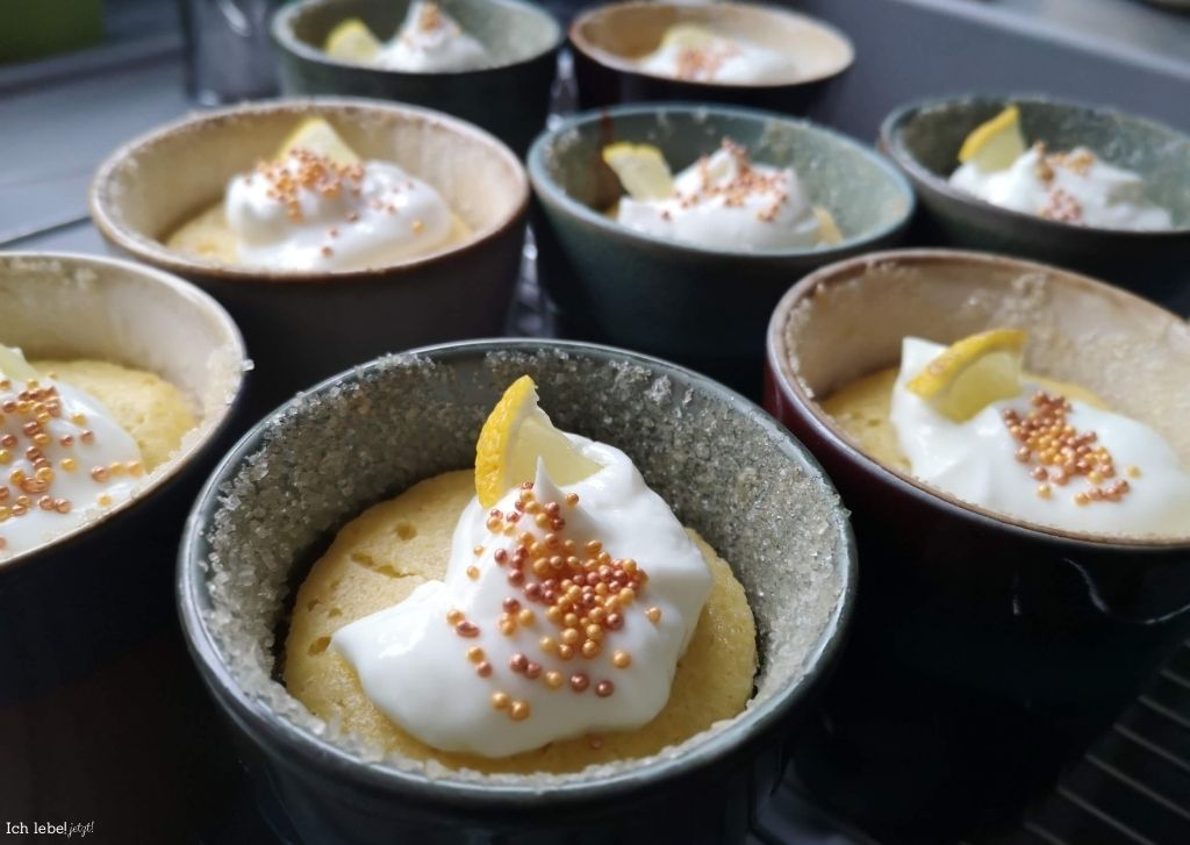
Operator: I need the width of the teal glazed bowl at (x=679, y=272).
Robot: 7.1 centimeters
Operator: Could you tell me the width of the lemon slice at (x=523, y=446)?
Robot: 1.8 centimeters
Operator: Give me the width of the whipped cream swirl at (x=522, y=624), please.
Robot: 4.7 centimeters
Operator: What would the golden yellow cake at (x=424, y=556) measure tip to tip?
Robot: 6.7 centimeters
